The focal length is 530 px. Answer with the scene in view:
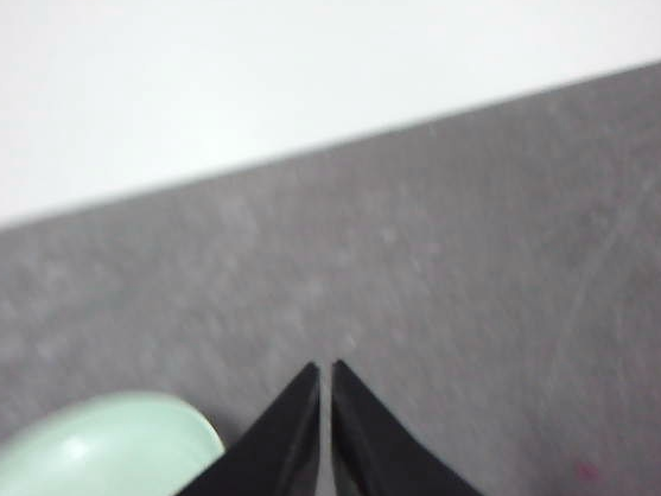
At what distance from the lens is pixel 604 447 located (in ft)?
0.84

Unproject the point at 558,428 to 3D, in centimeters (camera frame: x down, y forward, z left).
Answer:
(9.1, 27.0, -11.4)

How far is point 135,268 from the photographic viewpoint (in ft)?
1.87

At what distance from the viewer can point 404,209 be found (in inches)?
20.27

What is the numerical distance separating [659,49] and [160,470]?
0.68 metres

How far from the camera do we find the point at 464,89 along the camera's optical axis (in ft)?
2.20

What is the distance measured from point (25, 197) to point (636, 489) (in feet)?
2.72

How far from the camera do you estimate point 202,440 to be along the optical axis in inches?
11.92

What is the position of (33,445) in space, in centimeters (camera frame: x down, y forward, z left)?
(12.6, 34.0, 18.9)

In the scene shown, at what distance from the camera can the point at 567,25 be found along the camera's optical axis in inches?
24.49

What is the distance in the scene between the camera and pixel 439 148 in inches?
24.06

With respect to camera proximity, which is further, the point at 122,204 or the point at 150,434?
the point at 122,204

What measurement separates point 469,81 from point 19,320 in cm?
57.5

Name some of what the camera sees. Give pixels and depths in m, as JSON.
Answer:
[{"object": "green plate", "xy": [81, 468], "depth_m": 0.333}]

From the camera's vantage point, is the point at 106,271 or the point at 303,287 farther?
the point at 106,271

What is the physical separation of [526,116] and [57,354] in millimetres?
544

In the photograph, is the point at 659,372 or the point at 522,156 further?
the point at 522,156

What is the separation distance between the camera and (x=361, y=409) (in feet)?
0.32
